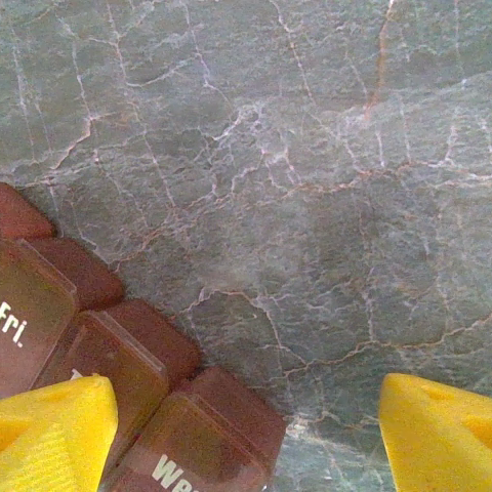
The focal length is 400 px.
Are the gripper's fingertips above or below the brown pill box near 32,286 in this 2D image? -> below
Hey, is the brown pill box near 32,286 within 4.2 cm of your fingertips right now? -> no
